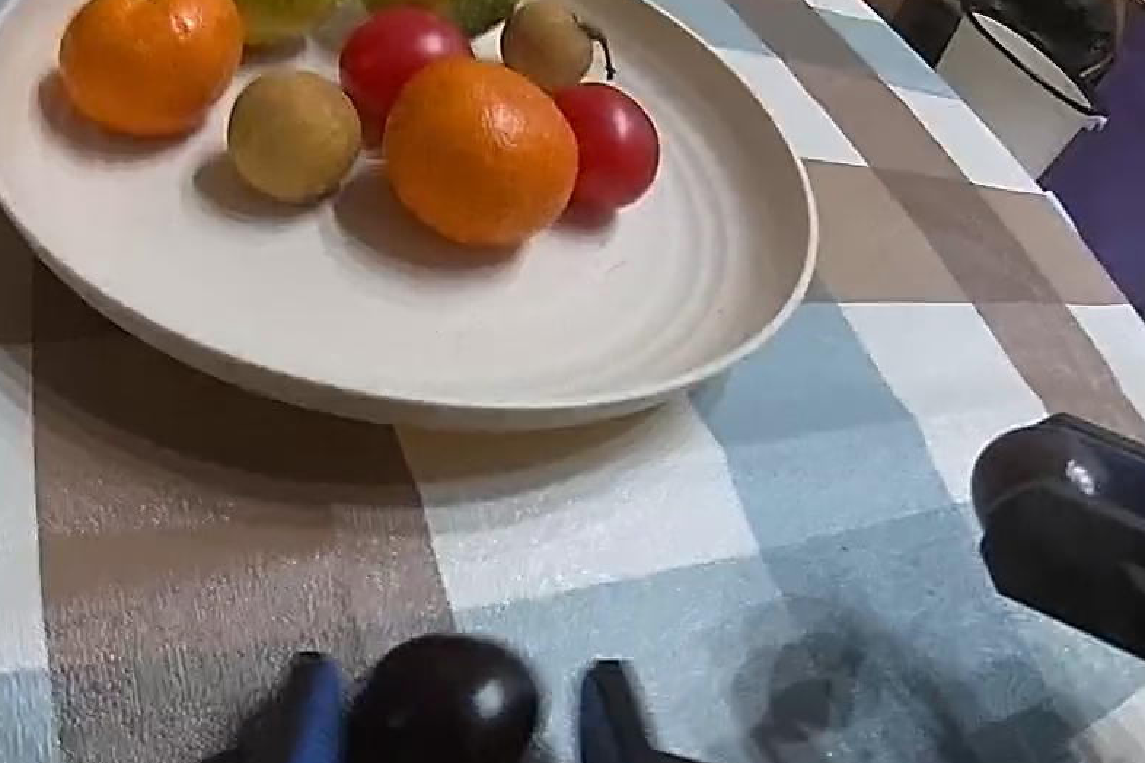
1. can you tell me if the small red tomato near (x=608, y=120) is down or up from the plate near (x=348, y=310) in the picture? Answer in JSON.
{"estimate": "up"}
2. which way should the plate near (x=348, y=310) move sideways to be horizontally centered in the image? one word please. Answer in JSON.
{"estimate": "right"}
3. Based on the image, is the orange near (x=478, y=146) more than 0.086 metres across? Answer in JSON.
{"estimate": false}
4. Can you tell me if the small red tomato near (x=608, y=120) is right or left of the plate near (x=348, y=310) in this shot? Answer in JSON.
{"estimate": "right"}
